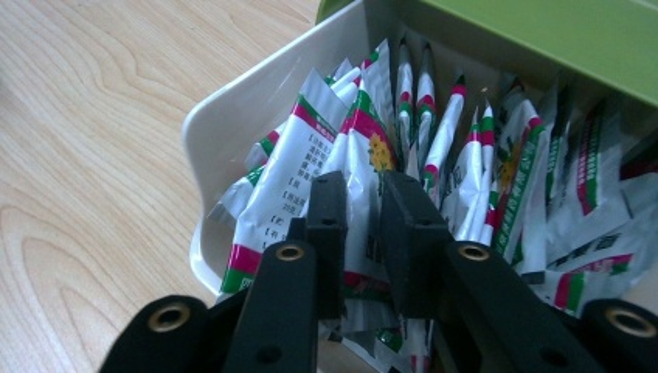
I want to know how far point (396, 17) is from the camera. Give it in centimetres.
It's 15.4 cm away.
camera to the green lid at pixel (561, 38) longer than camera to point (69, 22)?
No.
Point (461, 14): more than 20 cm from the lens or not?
No.
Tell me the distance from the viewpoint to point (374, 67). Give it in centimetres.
Close to 13.2 cm.
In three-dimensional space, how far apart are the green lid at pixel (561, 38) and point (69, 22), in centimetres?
roughly 35.9 cm
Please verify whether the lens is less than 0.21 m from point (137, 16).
No.
